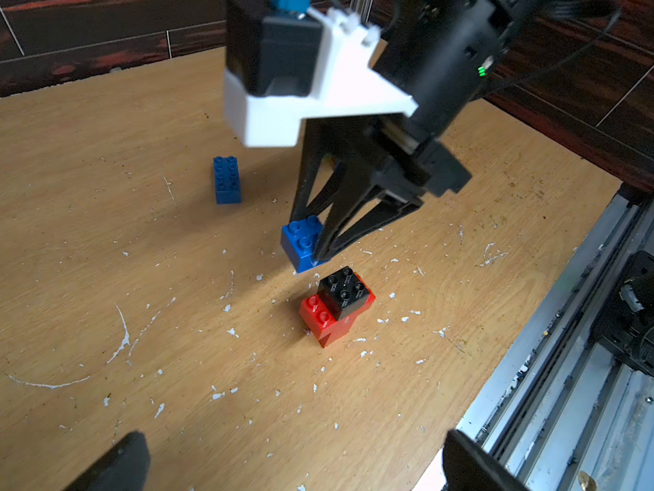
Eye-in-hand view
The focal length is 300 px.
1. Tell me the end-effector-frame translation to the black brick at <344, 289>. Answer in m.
0.048 m right, 0.036 m down and 0.154 m forward.
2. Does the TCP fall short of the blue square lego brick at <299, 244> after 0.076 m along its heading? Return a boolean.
True
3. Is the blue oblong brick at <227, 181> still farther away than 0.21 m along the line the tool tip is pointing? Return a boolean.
True
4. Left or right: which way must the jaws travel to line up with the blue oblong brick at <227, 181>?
Left.
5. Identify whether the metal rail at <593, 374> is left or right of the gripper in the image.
Right.
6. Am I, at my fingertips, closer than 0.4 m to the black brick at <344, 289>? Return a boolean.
True
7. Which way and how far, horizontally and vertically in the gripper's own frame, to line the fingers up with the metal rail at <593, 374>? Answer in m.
0.337 m right and 0.155 m down.
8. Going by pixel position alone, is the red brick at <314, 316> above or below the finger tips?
Above.
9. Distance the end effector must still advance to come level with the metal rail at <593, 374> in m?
Approximately 0.185 m.
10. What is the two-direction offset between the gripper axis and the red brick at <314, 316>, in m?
0.025 m right and 0.061 m down.
